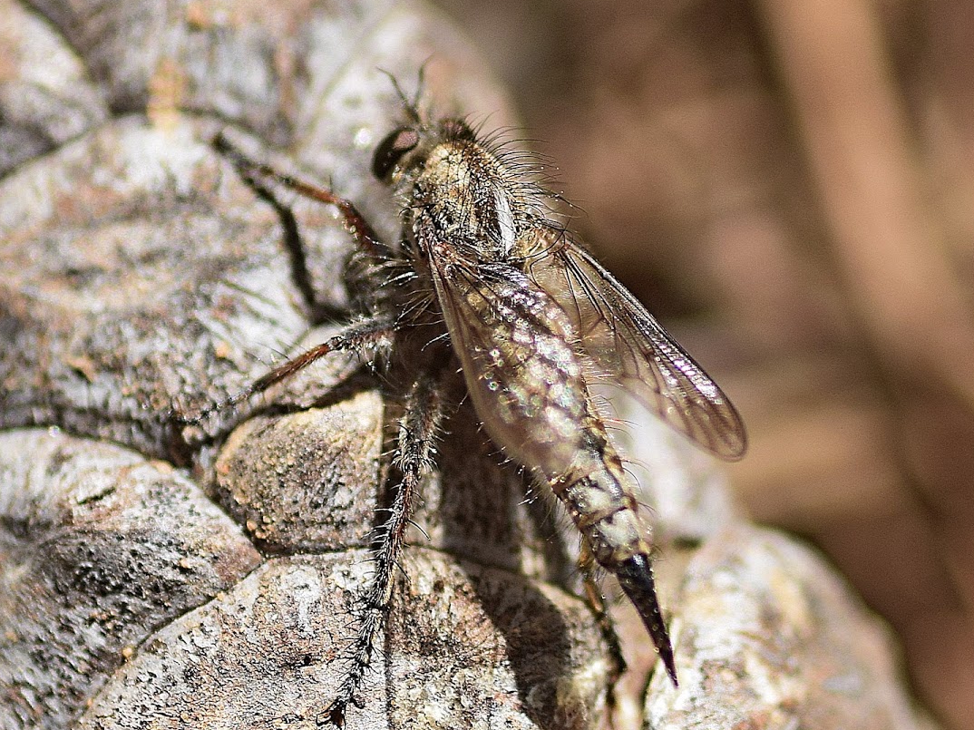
### Report the depth value at the robber fly. [millimetres] Just the number.
45

### How long is the robber fly (millimetres)? Just the number.
17

